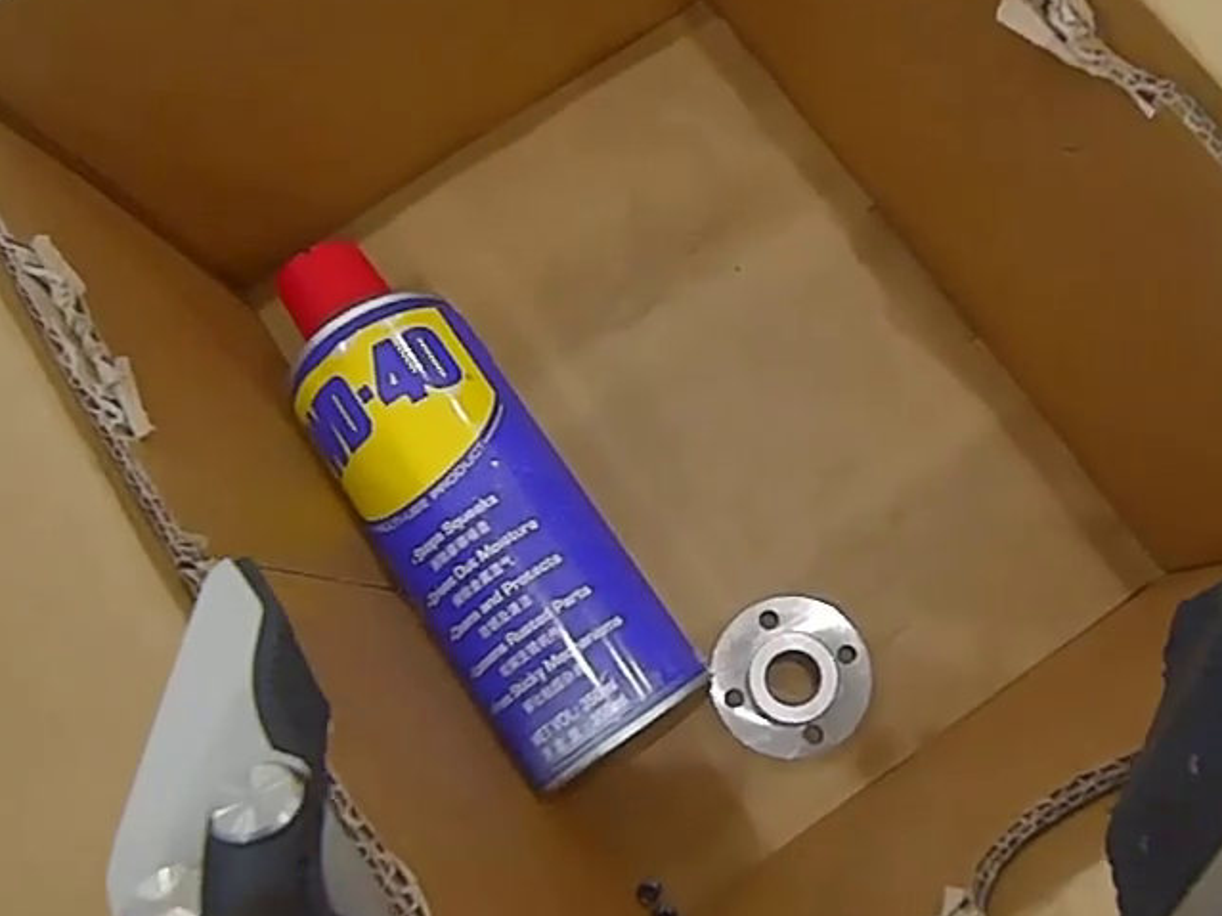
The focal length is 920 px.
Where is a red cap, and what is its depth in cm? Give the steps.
Location: (333, 285)
Endpoints: (285, 306), (370, 258)
Span in pixels = √((370 − 285)² + (306 − 258)²) = 98 px
Actual span ≈ 3.1 cm
Depth = focal length × actual span / span in pixels = 920 × 3.1 / 98 = 29.1 cm
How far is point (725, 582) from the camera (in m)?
0.325
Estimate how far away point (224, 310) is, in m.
0.299
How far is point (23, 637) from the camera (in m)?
0.172
